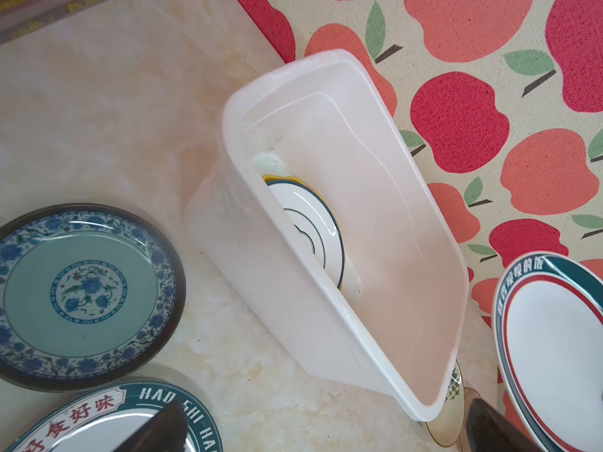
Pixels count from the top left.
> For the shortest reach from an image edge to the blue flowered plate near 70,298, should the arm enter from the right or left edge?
left
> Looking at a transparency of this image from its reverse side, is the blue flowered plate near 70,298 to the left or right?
right
